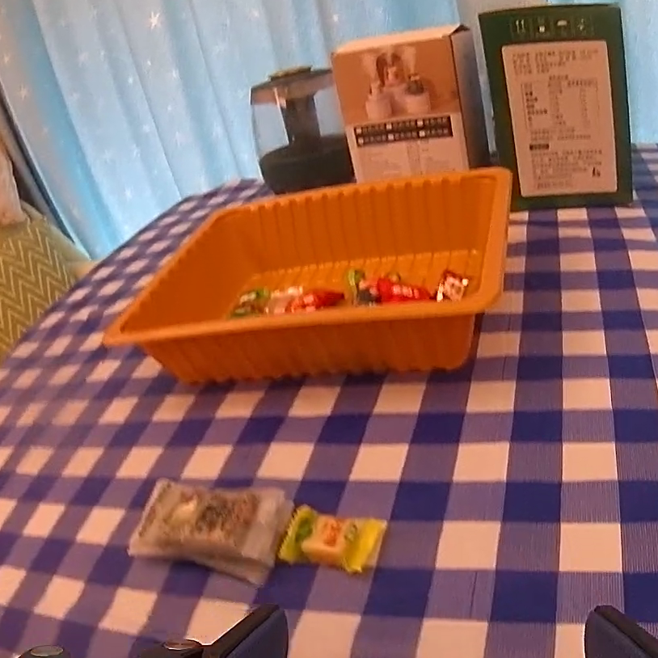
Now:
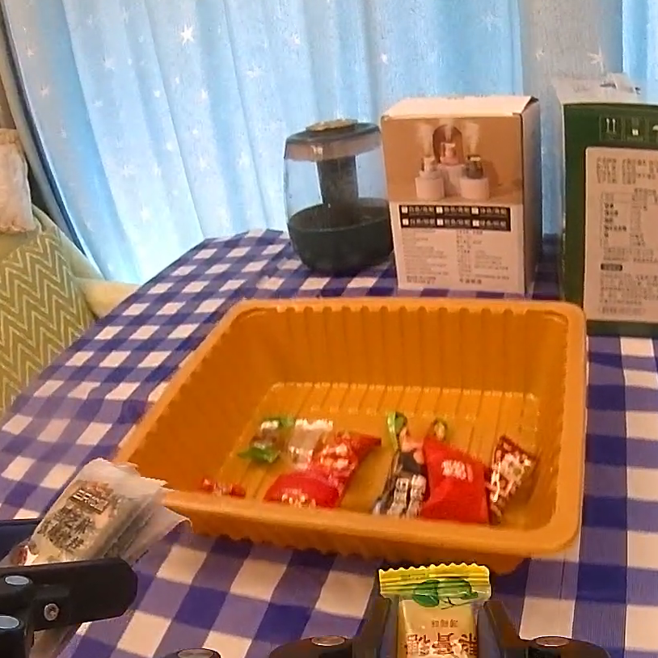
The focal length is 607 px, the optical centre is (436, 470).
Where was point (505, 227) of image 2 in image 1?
[448, 133]
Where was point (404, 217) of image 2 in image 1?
[359, 137]
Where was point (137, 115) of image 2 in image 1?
[113, 102]
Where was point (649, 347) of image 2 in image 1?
[583, 213]
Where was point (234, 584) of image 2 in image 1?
[218, 411]
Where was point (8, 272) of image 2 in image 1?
[2, 260]
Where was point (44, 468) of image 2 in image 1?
[50, 372]
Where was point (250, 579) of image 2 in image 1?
[232, 406]
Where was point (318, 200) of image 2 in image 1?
[284, 142]
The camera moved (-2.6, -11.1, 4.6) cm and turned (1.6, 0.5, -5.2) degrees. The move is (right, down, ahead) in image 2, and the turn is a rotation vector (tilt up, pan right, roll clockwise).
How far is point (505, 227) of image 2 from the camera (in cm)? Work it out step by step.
Same point in image 1: (448, 133)
Lens distortion: too large to triangulate
Depth ≈ 53.8 cm
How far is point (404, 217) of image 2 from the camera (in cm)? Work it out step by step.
Same point in image 1: (359, 137)
Lens distortion: too large to triangulate
Depth ≈ 56.0 cm
